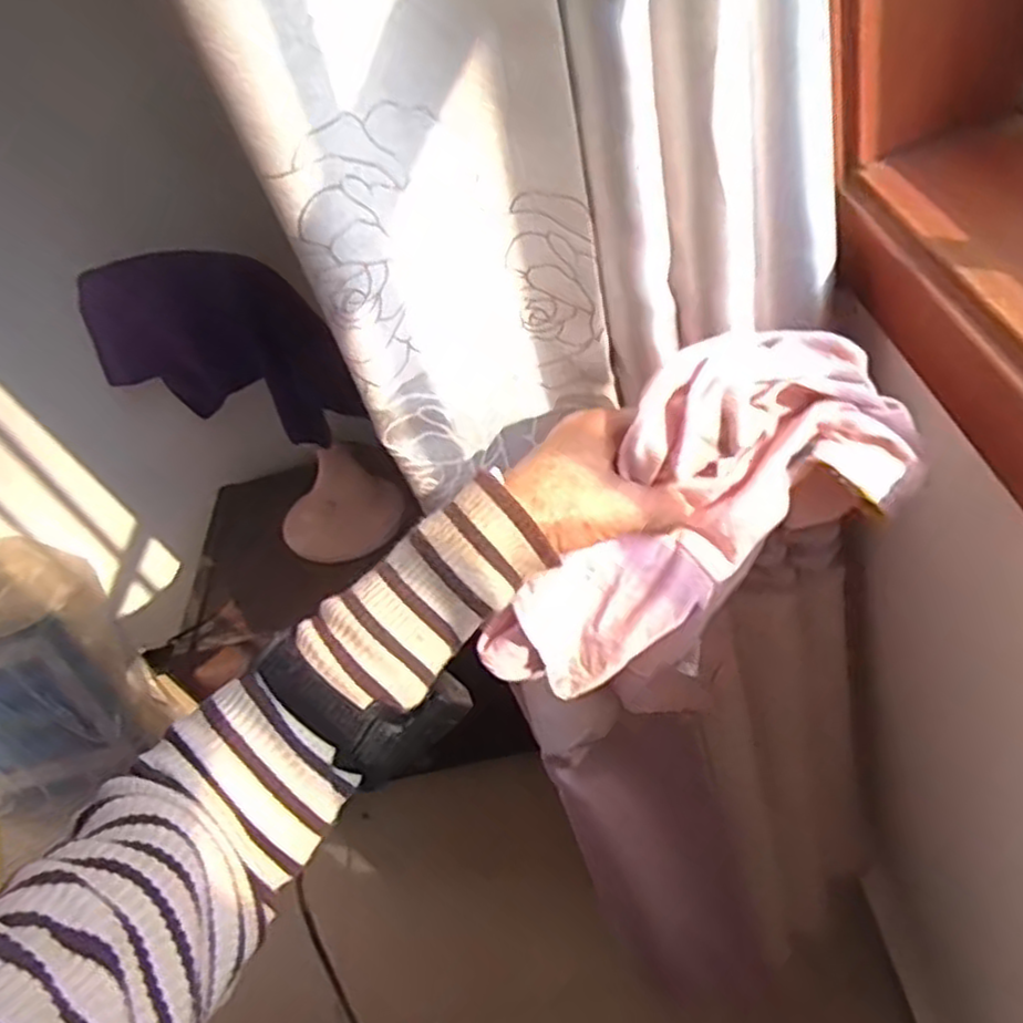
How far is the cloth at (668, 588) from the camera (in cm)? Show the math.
Edge pixels: (480, 654), (866, 363)
Physical size ~ 24.4 cm
Size in the image = sqrt((866 - 480)**2 + (654 - 363)**2) = 483 px
Focal length ~ 820 px
Depth = focal length * physical size / size in the image = 820 * 24.4 / 483 = 41.4 cm
